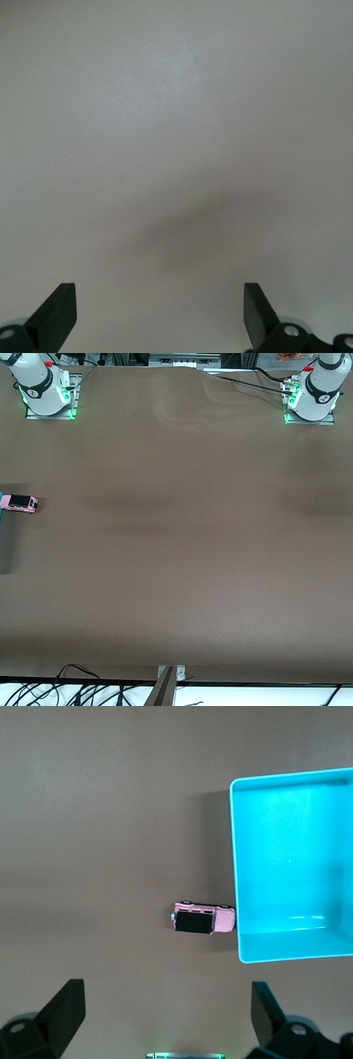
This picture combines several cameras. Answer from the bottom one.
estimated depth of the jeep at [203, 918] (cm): 55.2
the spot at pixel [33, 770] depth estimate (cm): 55.2
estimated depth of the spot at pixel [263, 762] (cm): 51.8
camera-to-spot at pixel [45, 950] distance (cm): 64.8
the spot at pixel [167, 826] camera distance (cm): 56.0
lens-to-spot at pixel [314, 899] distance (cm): 57.4
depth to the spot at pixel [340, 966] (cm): 60.8
